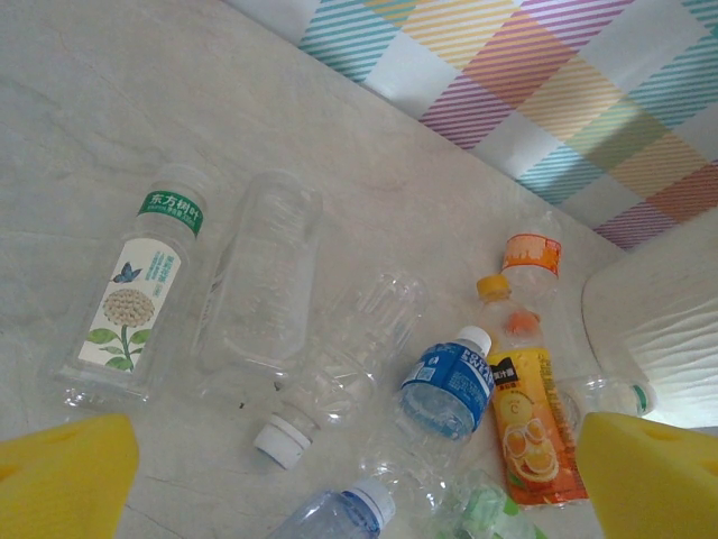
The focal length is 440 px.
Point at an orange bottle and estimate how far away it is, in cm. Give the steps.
Position in the image: (534, 431)
Edge pixels: (495, 275), (550, 502)
Size in the image = √((550 − 495)² + (502 − 275)²) = 234 px
True size ≈ 19.9 cm
Depth = focal length × true size / size in the image = 440 × 19.9 / 234 = 37.4 cm
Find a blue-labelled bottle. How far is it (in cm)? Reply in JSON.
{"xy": [355, 513], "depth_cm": 26.3}
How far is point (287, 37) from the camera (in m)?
0.500
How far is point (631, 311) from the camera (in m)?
0.513
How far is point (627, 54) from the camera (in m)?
0.472
